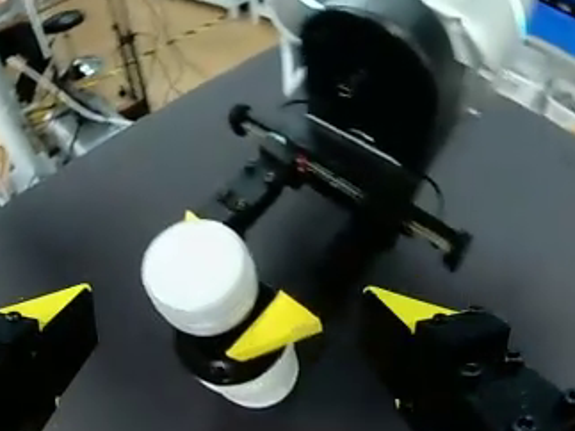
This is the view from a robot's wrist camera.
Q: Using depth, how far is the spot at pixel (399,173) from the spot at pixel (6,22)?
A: 55.7 inches
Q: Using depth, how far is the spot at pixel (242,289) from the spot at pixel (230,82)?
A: 19.3 inches
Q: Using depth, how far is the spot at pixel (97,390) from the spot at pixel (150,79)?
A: 75.1 inches
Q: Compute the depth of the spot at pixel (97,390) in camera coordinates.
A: 10.6 inches
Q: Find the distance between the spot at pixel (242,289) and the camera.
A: 5.2 inches
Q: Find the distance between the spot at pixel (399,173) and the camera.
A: 6.7 inches
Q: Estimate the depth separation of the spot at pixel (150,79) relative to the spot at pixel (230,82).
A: 50.9 inches
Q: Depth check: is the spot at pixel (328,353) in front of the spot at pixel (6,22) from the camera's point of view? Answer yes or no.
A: yes
